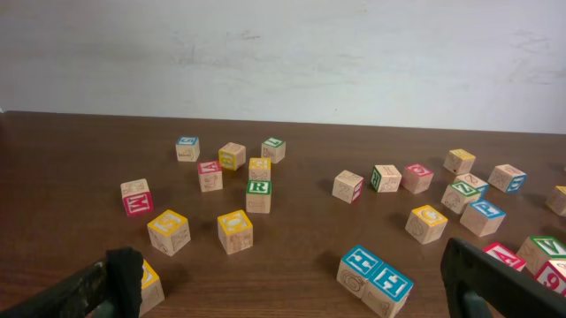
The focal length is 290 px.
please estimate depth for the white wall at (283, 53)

56.1cm

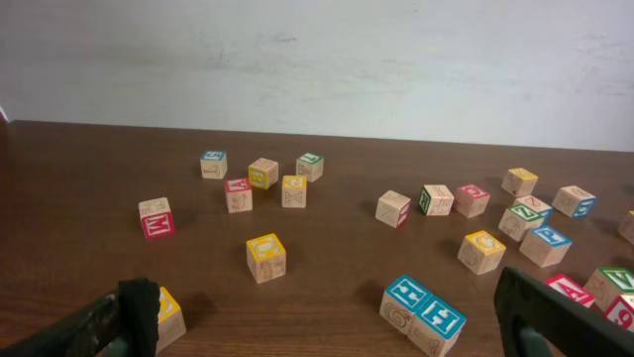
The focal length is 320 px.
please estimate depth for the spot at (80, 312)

6.9cm

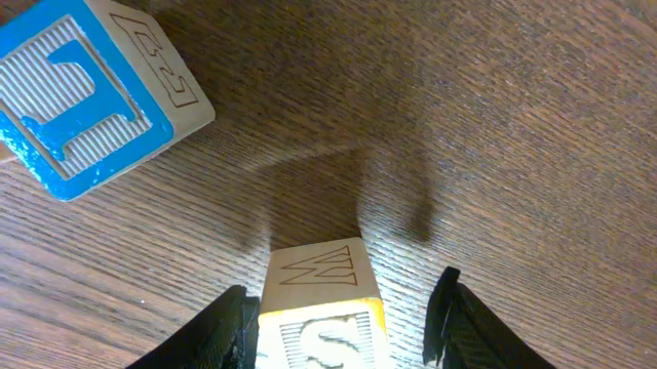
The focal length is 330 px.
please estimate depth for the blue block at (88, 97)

6.5cm

